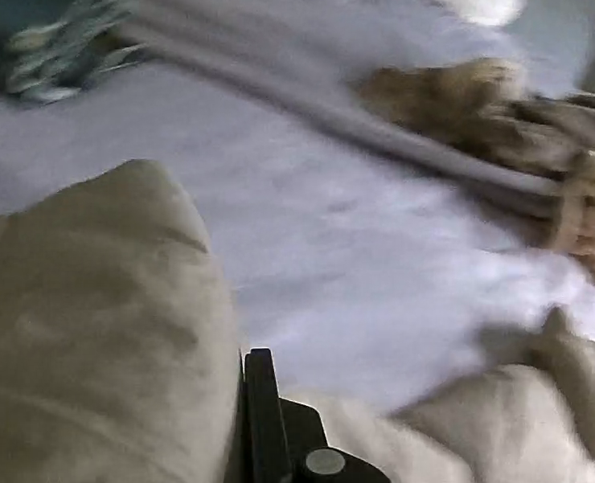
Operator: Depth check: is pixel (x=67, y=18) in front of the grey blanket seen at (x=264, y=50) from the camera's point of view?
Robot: yes
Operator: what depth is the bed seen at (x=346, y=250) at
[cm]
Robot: About 40.9 centimetres.
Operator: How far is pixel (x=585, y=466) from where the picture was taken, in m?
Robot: Looks like 0.330 metres.
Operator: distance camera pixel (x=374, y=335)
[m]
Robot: 0.355 metres.
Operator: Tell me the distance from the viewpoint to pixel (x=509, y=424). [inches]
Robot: Looks like 12.3 inches.
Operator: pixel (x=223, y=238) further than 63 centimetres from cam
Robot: no
